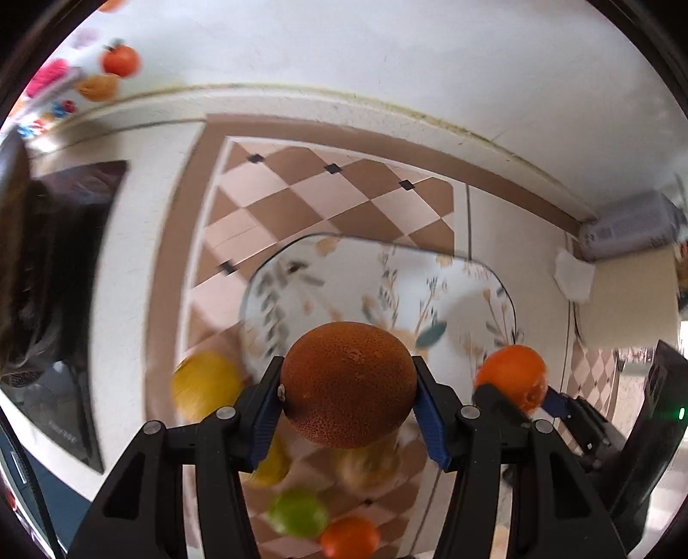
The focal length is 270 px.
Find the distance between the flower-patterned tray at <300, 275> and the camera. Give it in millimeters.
233
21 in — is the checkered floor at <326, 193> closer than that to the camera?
yes
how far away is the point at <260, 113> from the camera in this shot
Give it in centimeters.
24
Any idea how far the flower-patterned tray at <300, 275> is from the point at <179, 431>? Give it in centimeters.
18
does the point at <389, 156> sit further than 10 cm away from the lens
yes
